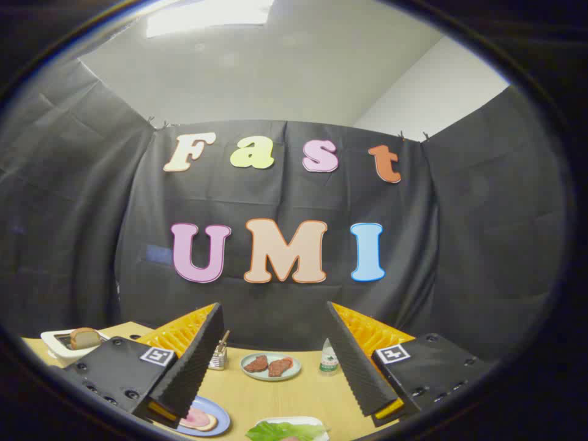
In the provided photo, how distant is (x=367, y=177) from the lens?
96.9 cm

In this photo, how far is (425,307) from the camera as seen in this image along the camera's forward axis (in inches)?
31.31

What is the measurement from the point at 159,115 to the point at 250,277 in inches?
98.29

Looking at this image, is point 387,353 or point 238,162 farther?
point 238,162

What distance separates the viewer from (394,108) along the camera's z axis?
56.76 inches

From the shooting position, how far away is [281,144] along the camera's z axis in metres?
0.97

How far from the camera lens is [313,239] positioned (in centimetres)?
86.6

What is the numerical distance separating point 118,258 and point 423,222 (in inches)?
63.23

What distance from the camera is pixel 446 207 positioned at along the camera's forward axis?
2.826ft

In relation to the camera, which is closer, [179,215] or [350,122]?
[179,215]

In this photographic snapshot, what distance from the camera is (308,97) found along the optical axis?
1.81 meters

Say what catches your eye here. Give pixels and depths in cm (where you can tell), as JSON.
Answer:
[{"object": "worktop", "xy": [273, 398]}, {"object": "small bottle", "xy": [328, 358], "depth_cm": 46.1}, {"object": "small plate", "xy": [271, 368], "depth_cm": 48.6}, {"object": "toaster", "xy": [59, 348]}]

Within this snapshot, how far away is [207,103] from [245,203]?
1832 millimetres

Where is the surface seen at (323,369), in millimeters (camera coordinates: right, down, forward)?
(107, 534, 457)

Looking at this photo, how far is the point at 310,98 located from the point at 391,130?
3.143ft

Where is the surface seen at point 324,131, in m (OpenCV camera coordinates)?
(0.181, -0.580, 1.039)

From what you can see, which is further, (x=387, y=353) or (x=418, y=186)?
(x=418, y=186)

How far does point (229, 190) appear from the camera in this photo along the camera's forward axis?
0.90 metres
